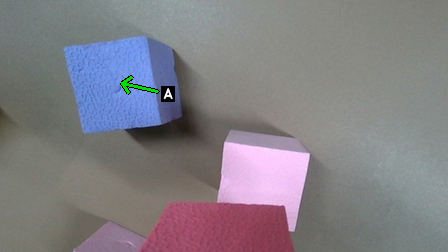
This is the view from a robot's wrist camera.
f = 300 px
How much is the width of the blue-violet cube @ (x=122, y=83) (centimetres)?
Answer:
7.9
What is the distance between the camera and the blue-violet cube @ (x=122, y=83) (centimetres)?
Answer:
20.4
